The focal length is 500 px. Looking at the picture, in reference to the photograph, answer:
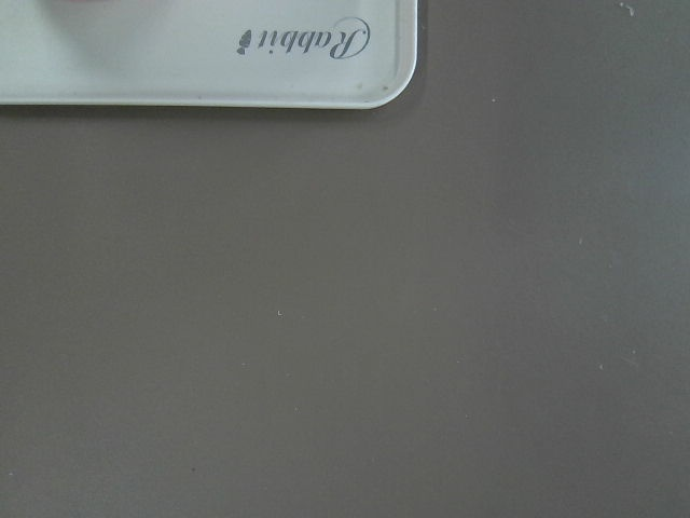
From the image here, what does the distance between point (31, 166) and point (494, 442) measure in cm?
36.0

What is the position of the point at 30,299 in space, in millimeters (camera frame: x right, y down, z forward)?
(-209, 25, 333)

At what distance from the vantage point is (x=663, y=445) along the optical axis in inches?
13.56

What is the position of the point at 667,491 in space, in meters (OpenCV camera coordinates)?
(0.224, 0.159, 0.346)

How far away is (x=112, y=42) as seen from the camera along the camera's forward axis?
12.70 inches

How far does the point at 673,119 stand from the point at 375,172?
204 millimetres

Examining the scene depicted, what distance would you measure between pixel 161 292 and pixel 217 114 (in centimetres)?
12.4

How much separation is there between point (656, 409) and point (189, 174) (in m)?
0.35

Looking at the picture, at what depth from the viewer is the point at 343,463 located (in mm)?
341

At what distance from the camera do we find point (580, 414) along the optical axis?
34.3 centimetres

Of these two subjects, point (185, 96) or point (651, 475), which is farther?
point (651, 475)

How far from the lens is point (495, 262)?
338 mm

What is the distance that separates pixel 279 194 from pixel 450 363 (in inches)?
6.34

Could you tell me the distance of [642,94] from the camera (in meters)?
0.34

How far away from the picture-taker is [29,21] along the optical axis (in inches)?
12.62

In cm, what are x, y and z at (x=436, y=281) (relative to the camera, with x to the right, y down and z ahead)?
(6.1, 1.3, 33.7)

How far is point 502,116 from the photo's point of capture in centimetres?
33.4

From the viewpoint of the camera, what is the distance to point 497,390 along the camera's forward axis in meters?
0.34

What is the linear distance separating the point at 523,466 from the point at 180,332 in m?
0.25
